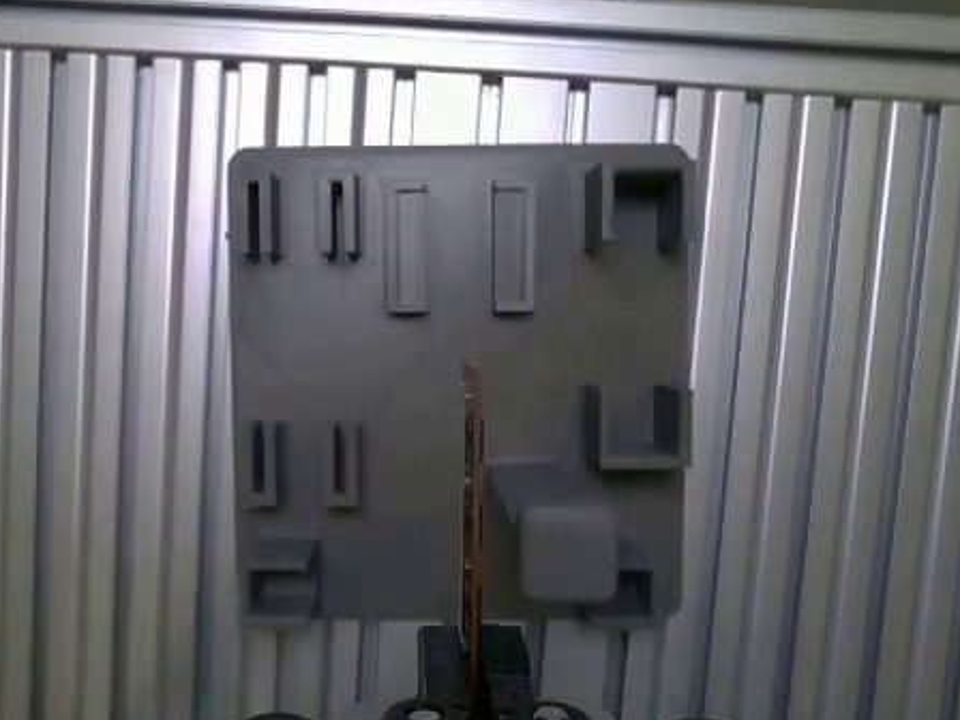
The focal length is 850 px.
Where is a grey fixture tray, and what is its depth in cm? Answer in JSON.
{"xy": [532, 262], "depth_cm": 36.9}
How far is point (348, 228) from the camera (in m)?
0.37
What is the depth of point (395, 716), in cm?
12.1
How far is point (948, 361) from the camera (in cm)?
38.6
